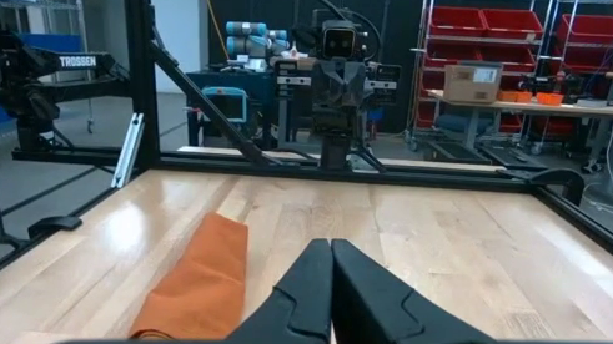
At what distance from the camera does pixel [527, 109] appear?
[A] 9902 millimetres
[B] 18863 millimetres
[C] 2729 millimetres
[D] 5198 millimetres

C

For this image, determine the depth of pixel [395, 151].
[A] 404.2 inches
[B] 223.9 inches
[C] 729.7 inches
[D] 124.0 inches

D

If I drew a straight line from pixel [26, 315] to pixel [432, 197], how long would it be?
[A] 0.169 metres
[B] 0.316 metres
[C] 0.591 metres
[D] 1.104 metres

C

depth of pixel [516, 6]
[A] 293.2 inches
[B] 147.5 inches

B

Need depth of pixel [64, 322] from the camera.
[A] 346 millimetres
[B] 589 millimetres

A

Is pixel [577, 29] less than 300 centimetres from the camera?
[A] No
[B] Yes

A

